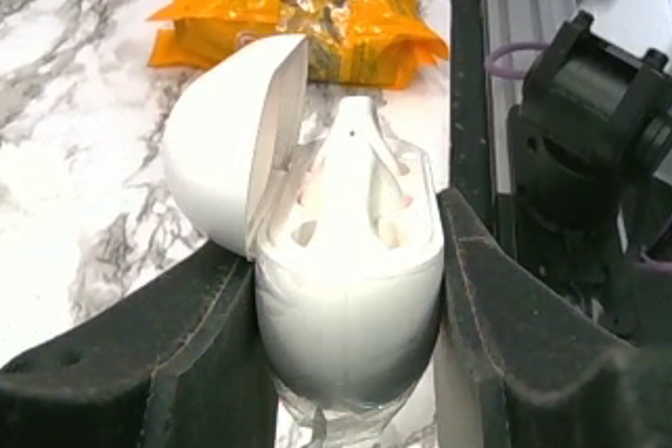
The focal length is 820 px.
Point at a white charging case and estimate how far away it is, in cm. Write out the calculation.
Location: (336, 216)
Endpoints: (231, 57), (417, 378)
Apparent size = sqrt((417 - 231)^2 + (378 - 57)^2) = 371 px
Real size ≈ 4.8 cm
Depth = focal length * real size / apparent size = 820 * 4.8 / 371 = 10.6 cm
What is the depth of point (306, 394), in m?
0.102
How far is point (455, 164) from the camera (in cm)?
59.1
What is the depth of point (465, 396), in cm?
7.6
